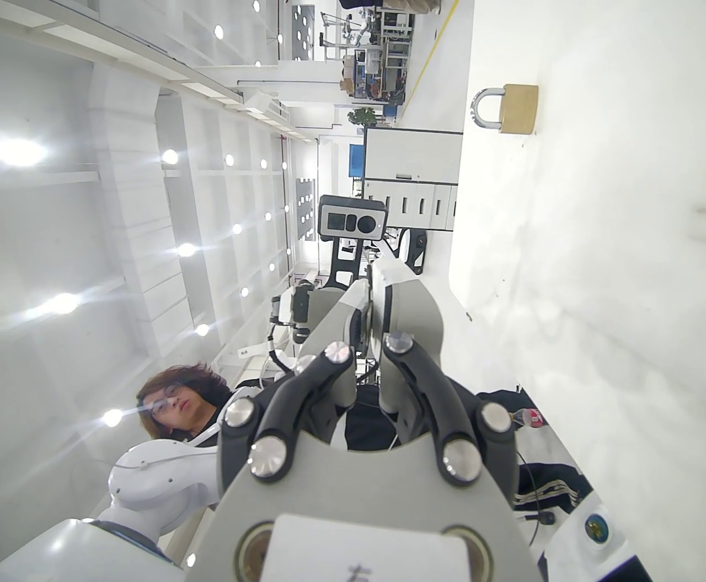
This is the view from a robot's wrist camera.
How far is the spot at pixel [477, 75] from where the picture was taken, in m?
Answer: The spot at pixel [477, 75] sits about 0.384 m away.
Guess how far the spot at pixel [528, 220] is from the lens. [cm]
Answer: Somewhere near 26.0 cm.
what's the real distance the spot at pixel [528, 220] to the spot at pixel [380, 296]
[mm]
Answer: Close to 237 mm.
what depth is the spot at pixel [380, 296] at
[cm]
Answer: Maybe 10.5 cm.
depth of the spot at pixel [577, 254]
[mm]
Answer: It's roughly 195 mm from the lens.
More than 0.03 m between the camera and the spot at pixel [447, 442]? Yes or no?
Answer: yes
